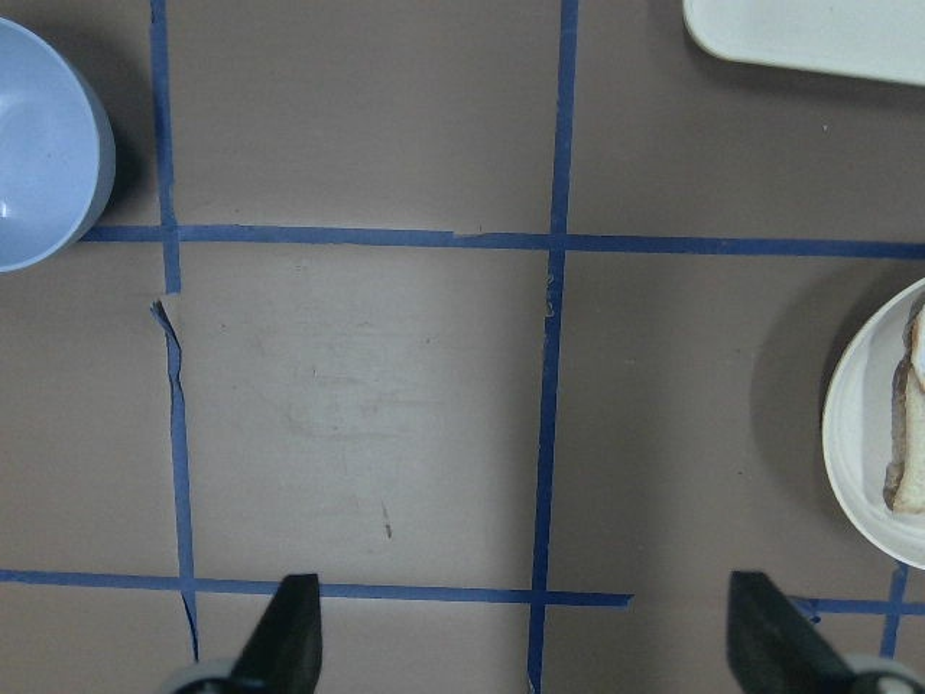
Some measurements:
the plate near 859,401 offset from the jaw tips along pointing direction ... 10 inches.
end effector lateral offset to the plate near 859,401 ... Right by 9 inches.
